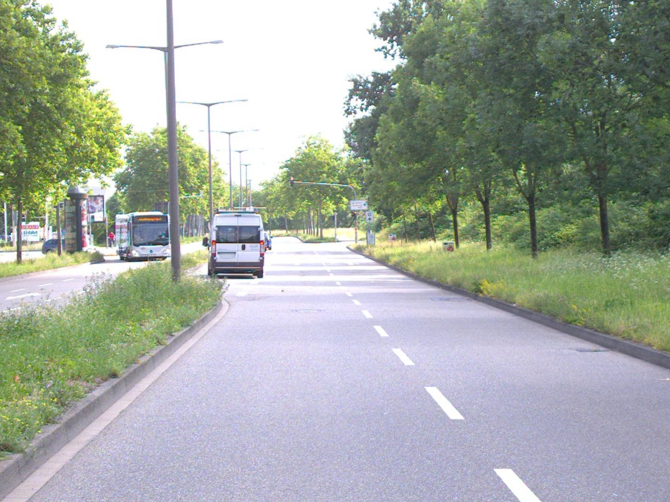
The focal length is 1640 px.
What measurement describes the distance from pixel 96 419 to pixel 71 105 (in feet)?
194

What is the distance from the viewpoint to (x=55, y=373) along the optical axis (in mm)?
14605

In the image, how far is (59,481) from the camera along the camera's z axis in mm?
10165

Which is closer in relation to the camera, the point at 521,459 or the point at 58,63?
the point at 521,459

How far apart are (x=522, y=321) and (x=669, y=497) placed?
65.6 ft

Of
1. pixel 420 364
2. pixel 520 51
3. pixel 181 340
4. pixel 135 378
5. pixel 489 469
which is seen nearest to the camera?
pixel 489 469

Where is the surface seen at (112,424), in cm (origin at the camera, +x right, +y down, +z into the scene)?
(-180, 140, 1331)

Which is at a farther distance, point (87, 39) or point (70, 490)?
point (87, 39)

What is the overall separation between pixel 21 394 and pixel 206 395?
3148mm

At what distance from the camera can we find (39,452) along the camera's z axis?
10.6 meters

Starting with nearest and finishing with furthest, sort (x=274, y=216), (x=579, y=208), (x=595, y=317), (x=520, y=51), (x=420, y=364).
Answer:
1. (x=420, y=364)
2. (x=595, y=317)
3. (x=520, y=51)
4. (x=274, y=216)
5. (x=579, y=208)

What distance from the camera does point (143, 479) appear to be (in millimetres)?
10349

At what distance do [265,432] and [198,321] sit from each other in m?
12.5

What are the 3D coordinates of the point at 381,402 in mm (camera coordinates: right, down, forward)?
(428, 1388, 15133)

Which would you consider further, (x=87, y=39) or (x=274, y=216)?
(x=87, y=39)

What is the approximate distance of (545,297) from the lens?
3222 centimetres

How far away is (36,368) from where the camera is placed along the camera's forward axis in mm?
14701

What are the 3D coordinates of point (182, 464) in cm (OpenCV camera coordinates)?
(-103, 144, 1111)

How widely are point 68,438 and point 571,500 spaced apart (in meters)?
3.74

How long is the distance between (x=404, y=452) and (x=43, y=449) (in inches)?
101

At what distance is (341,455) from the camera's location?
11.5 metres

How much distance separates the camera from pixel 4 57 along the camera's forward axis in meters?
59.9

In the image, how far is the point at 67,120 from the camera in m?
71.0
